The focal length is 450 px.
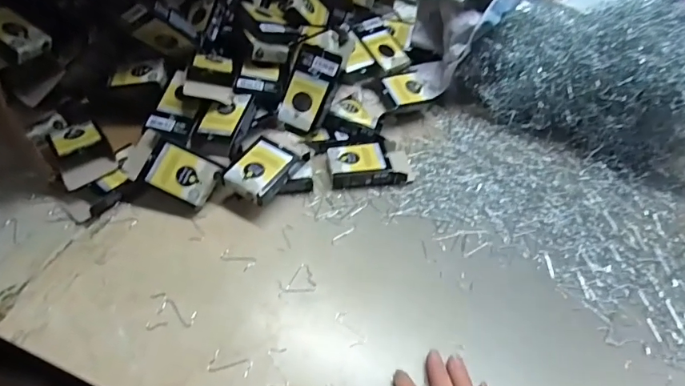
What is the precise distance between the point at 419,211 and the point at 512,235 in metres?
0.102

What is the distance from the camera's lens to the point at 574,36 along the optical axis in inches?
21.62

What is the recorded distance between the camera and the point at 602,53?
1.718ft

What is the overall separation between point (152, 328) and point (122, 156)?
0.209 meters

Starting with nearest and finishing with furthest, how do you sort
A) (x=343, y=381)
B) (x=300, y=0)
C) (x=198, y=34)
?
(x=343, y=381) < (x=198, y=34) < (x=300, y=0)

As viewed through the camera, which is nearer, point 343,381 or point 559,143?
point 343,381

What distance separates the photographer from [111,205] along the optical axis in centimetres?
48.6

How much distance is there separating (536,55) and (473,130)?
0.119 meters

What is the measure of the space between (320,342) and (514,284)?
200mm

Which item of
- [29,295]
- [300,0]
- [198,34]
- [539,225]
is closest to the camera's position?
[29,295]

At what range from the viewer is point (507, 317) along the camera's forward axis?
417 millimetres

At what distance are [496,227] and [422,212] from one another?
0.265ft

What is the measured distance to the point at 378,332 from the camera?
40.1cm

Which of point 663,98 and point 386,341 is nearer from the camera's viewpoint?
point 386,341

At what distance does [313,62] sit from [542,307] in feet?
1.201

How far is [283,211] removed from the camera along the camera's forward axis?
0.496 meters

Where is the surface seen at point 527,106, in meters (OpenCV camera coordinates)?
(0.242, -0.114, 0.588)

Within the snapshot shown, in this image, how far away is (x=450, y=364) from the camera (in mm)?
374

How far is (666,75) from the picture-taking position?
1.594ft

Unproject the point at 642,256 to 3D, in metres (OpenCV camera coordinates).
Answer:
(0.313, 0.066, 0.469)

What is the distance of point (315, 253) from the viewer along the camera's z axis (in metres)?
0.457

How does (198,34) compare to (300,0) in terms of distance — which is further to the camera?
(300,0)

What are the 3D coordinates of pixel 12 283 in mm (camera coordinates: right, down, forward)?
(-309, 84, 421)
